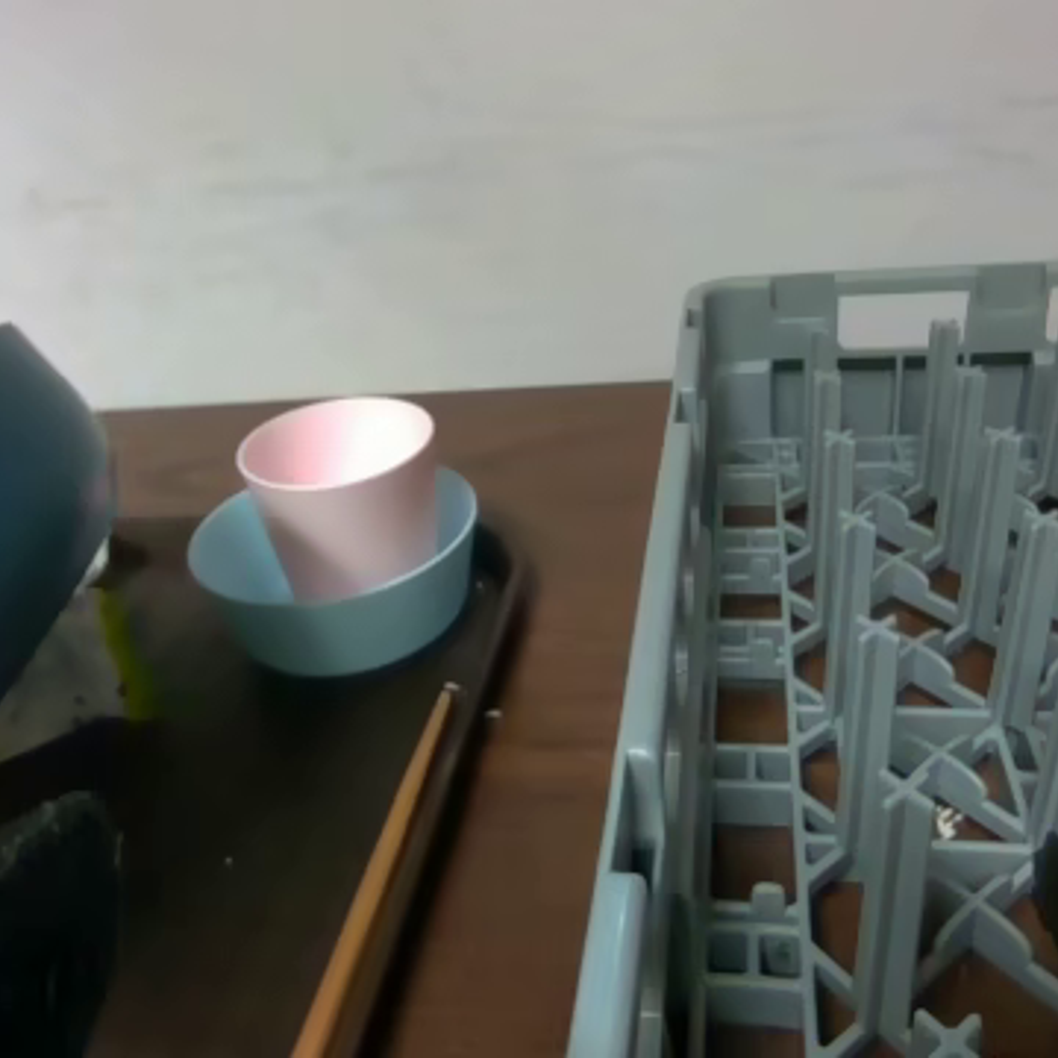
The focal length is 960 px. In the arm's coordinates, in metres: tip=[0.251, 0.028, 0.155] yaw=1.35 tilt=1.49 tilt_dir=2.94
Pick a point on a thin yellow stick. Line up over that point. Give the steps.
Thin yellow stick: pixel (386, 865)
Where the gripper would land: below the image
Offset right in the image ~ -0.076 m
Offset up in the image ~ 0.136 m
Image right, in the arm's axes = (cos(yaw), sin(yaw)) = (cos(1.35), sin(1.35)) = (0.219, 0.976)
Image up, in the arm's axes = (-sin(yaw), cos(yaw)) = (-0.976, 0.219)
Move = offset right * image right + offset up * image up = -0.076 * (0.219, 0.976) + 0.136 * (-0.976, 0.219) = (-0.149, -0.044) m
Goal = tip + move = (0.251, 0.028) + (-0.149, -0.044) = (0.102, -0.016) m
Length of the move = sqrt((-0.149)**2 + (-0.044)**2) = 0.155 m
Lined up already (within 0.02 m)? 0.155 >= 0.02, so no
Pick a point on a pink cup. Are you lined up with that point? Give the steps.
Pink cup: pixel (345, 489)
Where the gripper would land: below the image
Offset right in the image ~ -0.091 m
Offset up in the image ~ 0.235 m
Image right, in the arm's axes = (cos(yaw), sin(yaw)) = (cos(1.35), sin(1.35)) = (0.219, 0.976)
Image up, in the arm's axes = (-sin(yaw), cos(yaw)) = (-0.976, 0.219)
Move = offset right * image right + offset up * image up = -0.091 * (0.219, 0.976) + 0.235 * (-0.976, 0.219) = (-0.249, -0.037) m
Goal = tip + move = (0.251, 0.028) + (-0.249, -0.037) = (0.002, -0.009) m
Length of the move = sqrt((-0.249)**2 + (-0.037)**2) = 0.252 m
Lined up (within 0.02 m)? 0.252 >= 0.02, so no
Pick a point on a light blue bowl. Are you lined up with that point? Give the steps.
Light blue bowl: pixel (327, 601)
Where the gripper would land: below the image
Offset right in the image ~ -0.105 m
Offset up in the image ~ 0.225 m
Image right, in the arm's axes = (cos(yaw), sin(yaw)) = (cos(1.35), sin(1.35)) = (0.219, 0.976)
Image up, in the arm's axes = (-sin(yaw), cos(yaw)) = (-0.976, 0.219)
Move = offset right * image right + offset up * image up = -0.105 * (0.219, 0.976) + 0.225 * (-0.976, 0.219) = (-0.243, -0.053) m
Goal = tip + move = (0.251, 0.028) + (-0.243, -0.053) = (0.008, -0.025) m
Length of the move = sqrt((-0.243)**2 + (-0.053)**2) = 0.249 m
Lined up (within 0.02 m)? 0.249 >= 0.02, so no
